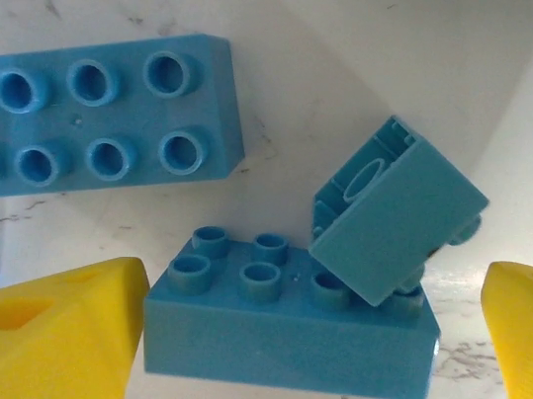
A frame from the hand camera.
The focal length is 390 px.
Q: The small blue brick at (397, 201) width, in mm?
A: 31 millimetres
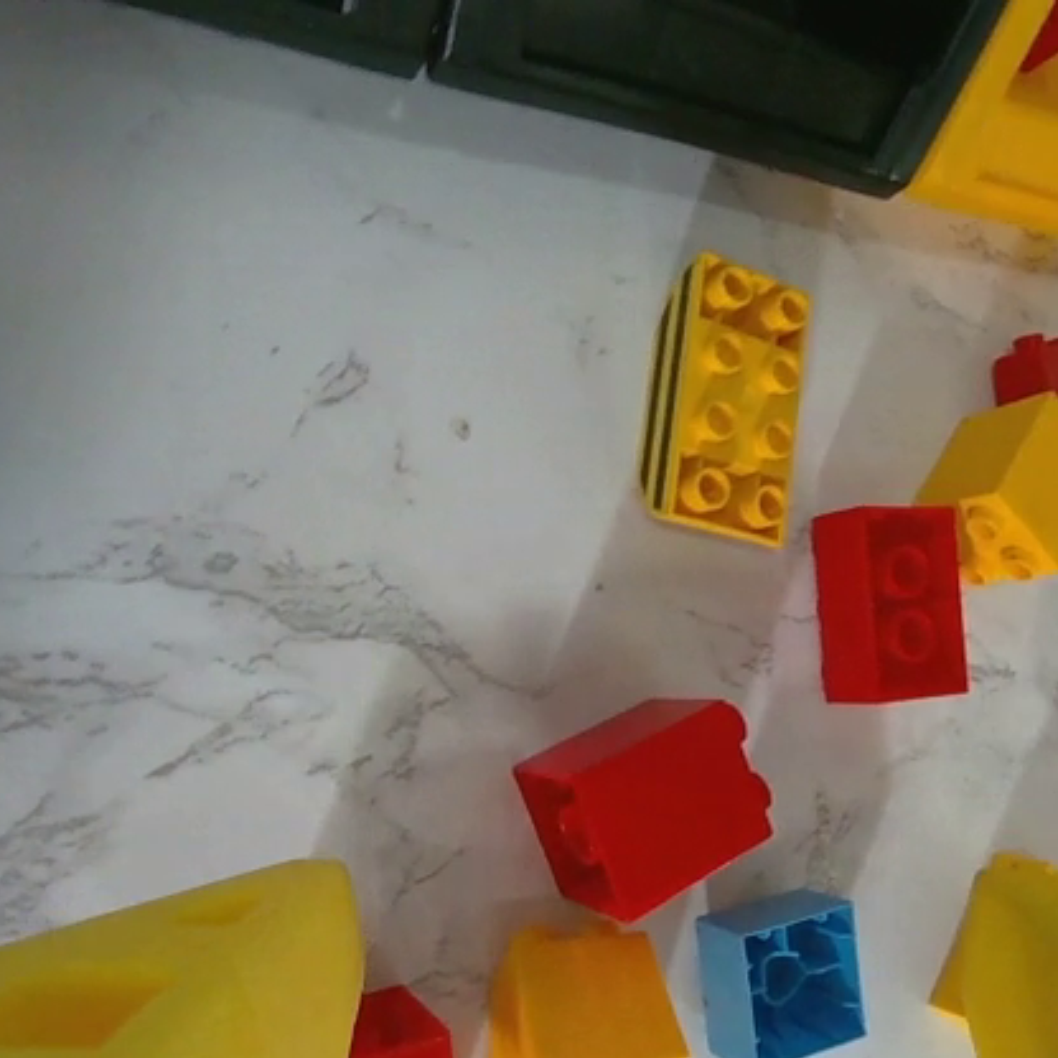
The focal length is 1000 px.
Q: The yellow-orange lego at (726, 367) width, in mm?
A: 36 millimetres
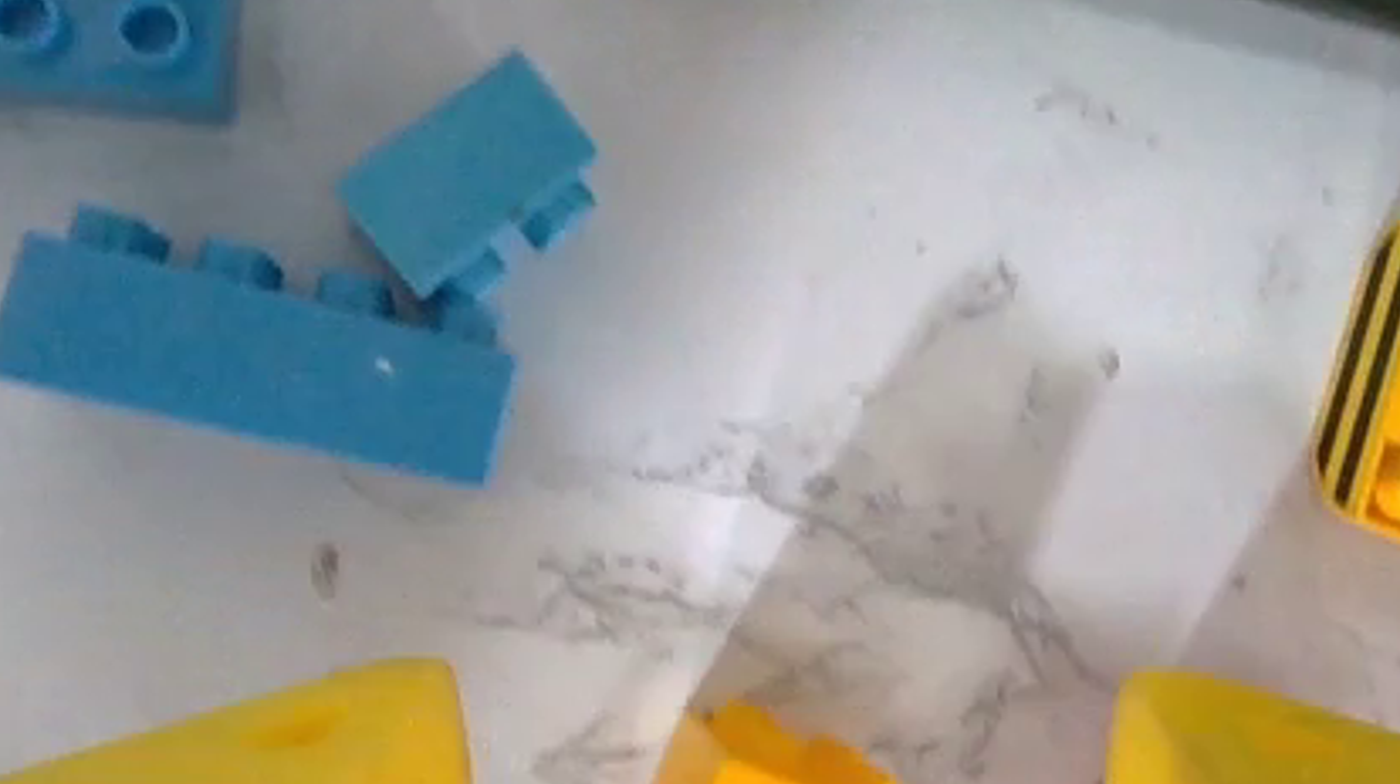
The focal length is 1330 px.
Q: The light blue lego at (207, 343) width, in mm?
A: 24 millimetres
